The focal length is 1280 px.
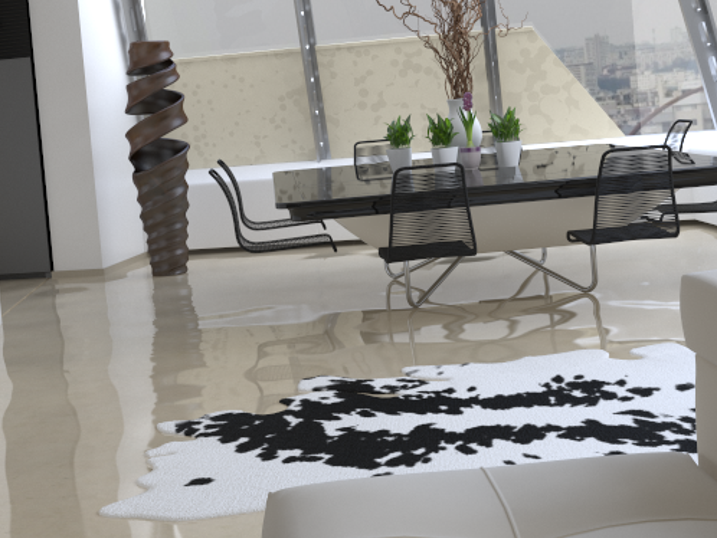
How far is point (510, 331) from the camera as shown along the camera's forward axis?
261 inches

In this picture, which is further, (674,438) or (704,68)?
(704,68)

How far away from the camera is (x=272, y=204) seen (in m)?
10.9

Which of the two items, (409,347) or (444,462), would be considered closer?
(444,462)

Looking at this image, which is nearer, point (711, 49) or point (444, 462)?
point (444, 462)

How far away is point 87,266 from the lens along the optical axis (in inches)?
404

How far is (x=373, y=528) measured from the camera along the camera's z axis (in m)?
2.36

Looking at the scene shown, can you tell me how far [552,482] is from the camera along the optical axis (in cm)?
255

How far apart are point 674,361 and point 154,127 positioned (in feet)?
17.0

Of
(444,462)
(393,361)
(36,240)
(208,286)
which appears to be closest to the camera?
(444,462)

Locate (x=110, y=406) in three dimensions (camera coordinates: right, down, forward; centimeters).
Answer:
(-109, 60, 564)

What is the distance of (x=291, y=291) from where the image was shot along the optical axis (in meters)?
8.58

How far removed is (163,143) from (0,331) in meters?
2.67

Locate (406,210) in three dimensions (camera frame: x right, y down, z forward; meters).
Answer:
(0.25, -0.30, 6.54)

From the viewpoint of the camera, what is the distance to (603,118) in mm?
10778

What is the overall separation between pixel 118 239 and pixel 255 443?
6074mm

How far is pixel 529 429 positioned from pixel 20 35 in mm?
6759

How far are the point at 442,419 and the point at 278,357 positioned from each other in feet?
5.38

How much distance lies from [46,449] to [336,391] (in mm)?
1254

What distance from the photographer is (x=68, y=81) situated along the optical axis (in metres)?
10.0

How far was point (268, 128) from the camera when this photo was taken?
11.2 meters

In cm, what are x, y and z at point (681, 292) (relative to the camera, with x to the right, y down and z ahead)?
(68, 5, 272)

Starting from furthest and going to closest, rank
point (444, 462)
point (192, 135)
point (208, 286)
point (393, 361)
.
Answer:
point (192, 135), point (208, 286), point (393, 361), point (444, 462)
